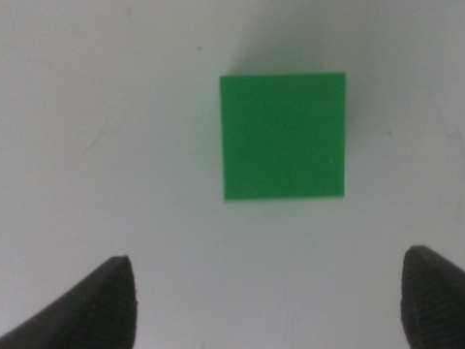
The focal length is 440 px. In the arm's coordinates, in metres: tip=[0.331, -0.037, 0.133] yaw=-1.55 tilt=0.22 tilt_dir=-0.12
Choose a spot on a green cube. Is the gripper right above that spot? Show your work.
Green cube: at (282, 110)
Spot straight below the gripper: (261, 197)
Gap right in the picture ≈ 0.008 m
Gap up in the picture ≈ 0.045 m
Picture right, in the arm's axes = (cos(yaw), sin(yaw)) = (cos(-1.55), sin(-1.55)) = (0.021, -1.000)
Picture up, in the arm's axes = (-sin(yaw), cos(yaw)) = (1.000, 0.021)
Move = gap right × picture right + gap up × picture up = 0.008 × (0.021, -1.000) + 0.045 × (1.000, 0.021) = (0.045, -0.007) m
Goal = tip + move = (0.331, -0.037) + (0.045, -0.007) = (0.376, -0.044) m
Distance to move = √(0.045² + (-0.007)²) = 0.046 m
Lined up (within 0.02 m)? 0.046 ≥ 0.02, so no
